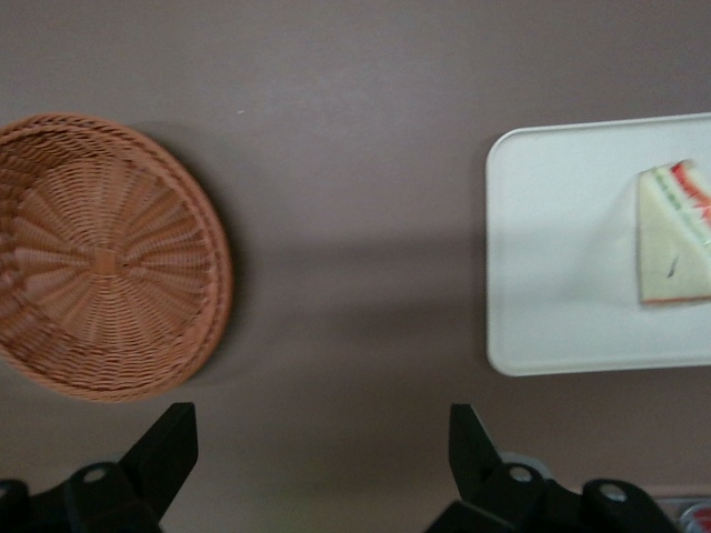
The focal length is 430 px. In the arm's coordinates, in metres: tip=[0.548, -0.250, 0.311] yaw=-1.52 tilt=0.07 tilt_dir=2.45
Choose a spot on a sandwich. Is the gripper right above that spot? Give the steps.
Sandwich: at (673, 234)
Spot straight below the gripper: (359, 258)
Gap right in the picture ≈ 0.328 m
Gap up in the picture ≈ 0.023 m
Picture right, in the arm's axes = (cos(yaw), sin(yaw)) = (cos(-1.52), sin(-1.52)) = (0.051, -0.999)
Picture up, in the arm's axes = (-sin(yaw), cos(yaw)) = (0.999, 0.051)
Move = gap right × picture right + gap up × picture up = 0.328 × (0.051, -0.999) + 0.023 × (0.999, 0.051) = (0.040, -0.326) m
Goal = tip + move = (0.548, -0.250) + (0.040, -0.326) = (0.588, -0.576) m
Distance to move = √(0.040² + (-0.326)²) = 0.328 m
Lined up (within 0.02 m)? 0.328 ≥ 0.02, so no
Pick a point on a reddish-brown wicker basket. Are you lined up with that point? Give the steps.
Reddish-brown wicker basket: at (100, 255)
Spot straight below the gripper: (359, 258)
Gap right in the picture ≈ -0.277 m
Gap up in the picture ≈ 0.008 m
Picture right, in the arm's axes = (cos(yaw), sin(yaw)) = (cos(-1.52), sin(-1.52)) = (0.051, -0.999)
Picture up, in the arm's axes = (-sin(yaw), cos(yaw)) = (0.999, 0.051)
Move = gap right × picture right + gap up × picture up = -0.277 × (0.051, -0.999) + 0.008 × (0.999, 0.051) = (-0.006, 0.277) m
Goal = tip + move = (0.548, -0.250) + (-0.006, 0.277) = (0.542, 0.027) m
Distance to move = √((-0.006)² + 0.277²) = 0.277 m
Lined up (within 0.02 m)? 0.277 ≥ 0.02, so no
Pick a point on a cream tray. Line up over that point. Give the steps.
Cream tray: at (556, 268)
Spot straight below the gripper: (359, 258)
Gap right in the picture ≈ 0.211 m
Gap up in the picture ≈ -0.012 m
Picture right, in the arm's axes = (cos(yaw), sin(yaw)) = (cos(-1.52), sin(-1.52)) = (0.051, -0.999)
Picture up, in the arm's axes = (-sin(yaw), cos(yaw)) = (0.999, 0.051)
Move = gap right × picture right + gap up × picture up = 0.211 × (0.051, -0.999) + (-0.012) × (0.999, 0.051) = (-0.001, -0.211) m
Goal = tip + move = (0.548, -0.250) + (-0.001, -0.211) = (0.547, -0.461) m
Distance to move = √((-0.001)² + (-0.211)²) = 0.211 m
Lined up before moving (within 0.02 m)? 0.211 ≥ 0.02, so no
